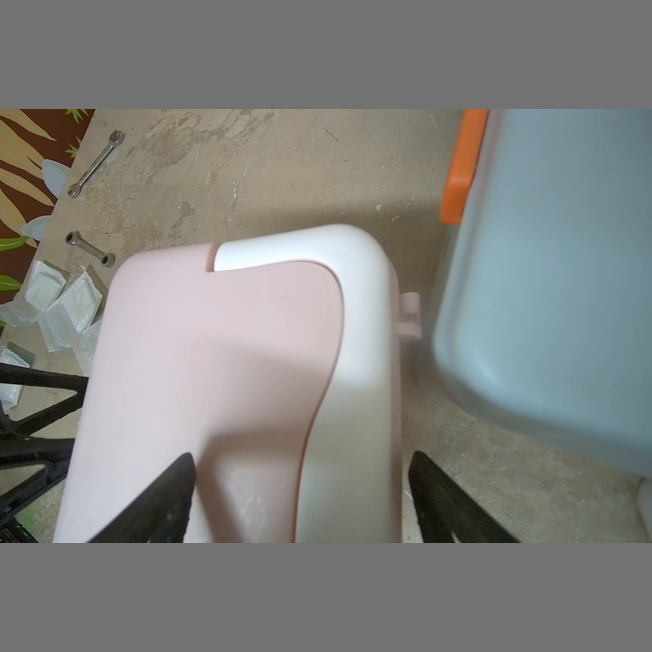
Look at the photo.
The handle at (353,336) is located 5.2 cm from the end effector's fingertips.
